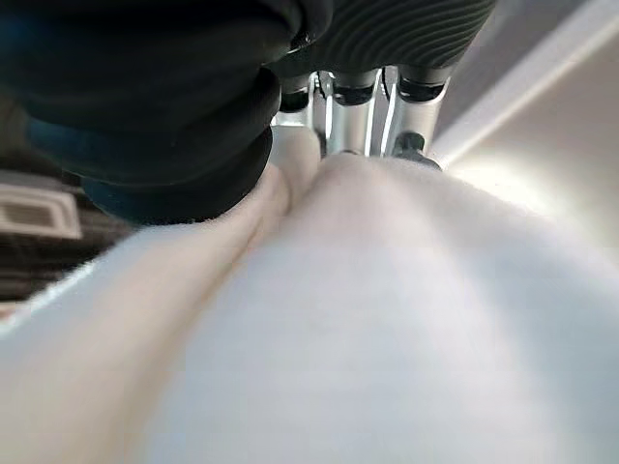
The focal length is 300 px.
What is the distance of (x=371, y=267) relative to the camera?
7.5cm

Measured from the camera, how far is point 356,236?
7.9 centimetres

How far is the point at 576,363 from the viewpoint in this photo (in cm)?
5.4

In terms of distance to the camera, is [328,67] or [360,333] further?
[328,67]

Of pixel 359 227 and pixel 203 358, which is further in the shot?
pixel 359 227

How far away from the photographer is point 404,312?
68 millimetres

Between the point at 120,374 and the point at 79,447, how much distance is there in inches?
0.45

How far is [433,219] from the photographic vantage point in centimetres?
7.5

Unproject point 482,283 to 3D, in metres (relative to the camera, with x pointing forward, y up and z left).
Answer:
(0.066, -0.008, -0.040)

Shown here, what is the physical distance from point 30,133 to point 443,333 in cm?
9.8

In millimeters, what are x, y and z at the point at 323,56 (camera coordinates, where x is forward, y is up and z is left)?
(87, 54, -8)

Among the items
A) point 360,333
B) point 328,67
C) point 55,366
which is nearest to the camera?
point 55,366

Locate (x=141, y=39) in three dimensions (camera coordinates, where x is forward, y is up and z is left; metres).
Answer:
(0.040, 0.027, 0.020)

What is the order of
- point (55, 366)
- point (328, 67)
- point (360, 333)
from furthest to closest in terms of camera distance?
point (328, 67) > point (360, 333) > point (55, 366)

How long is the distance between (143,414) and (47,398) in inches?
0.52

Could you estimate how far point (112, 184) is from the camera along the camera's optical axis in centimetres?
6.2

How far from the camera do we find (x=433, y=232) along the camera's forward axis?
0.075 meters

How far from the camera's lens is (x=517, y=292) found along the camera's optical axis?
0.205ft

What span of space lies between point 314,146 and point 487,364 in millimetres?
77

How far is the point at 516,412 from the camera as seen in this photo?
0.186 feet

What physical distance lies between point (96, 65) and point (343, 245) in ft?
0.193
